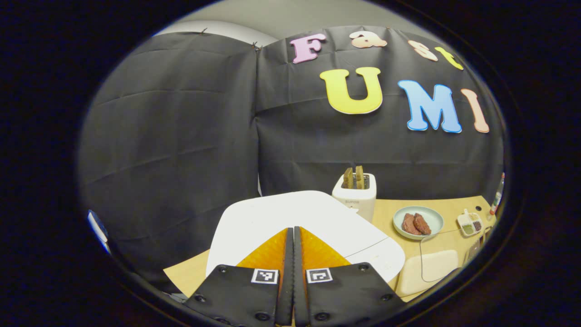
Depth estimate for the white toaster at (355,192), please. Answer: Close to 37.6 centimeters.
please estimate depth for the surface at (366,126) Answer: About 62.1 centimeters.
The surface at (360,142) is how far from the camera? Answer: Around 65.6 centimeters.
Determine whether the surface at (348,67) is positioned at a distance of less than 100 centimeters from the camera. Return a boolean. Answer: True
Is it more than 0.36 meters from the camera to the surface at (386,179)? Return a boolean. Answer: True
